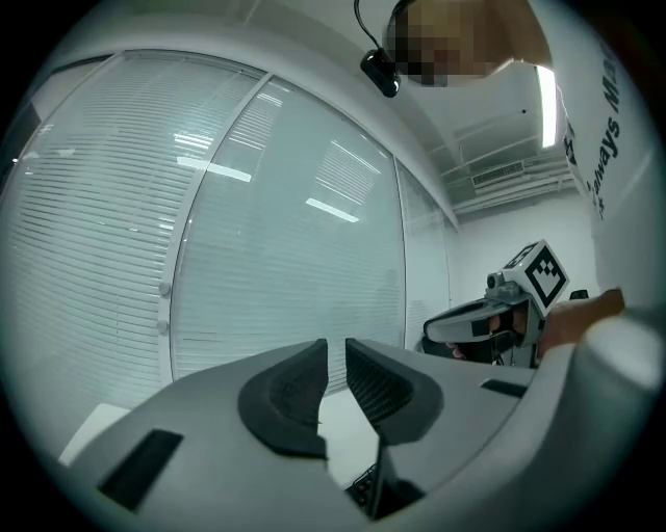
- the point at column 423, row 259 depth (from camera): 1.175 m
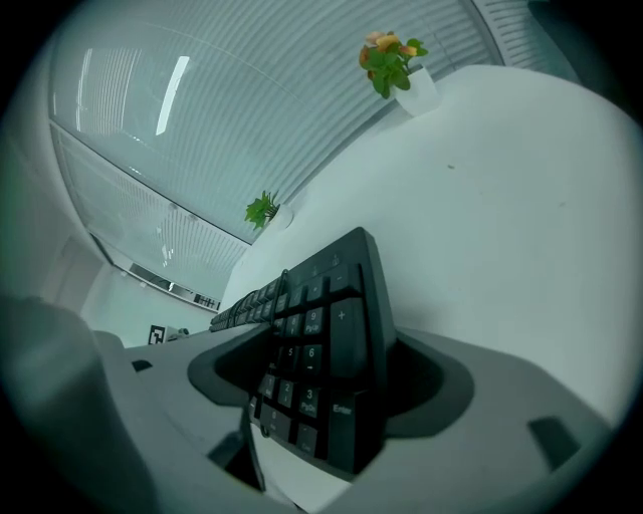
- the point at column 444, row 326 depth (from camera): 0.075 m
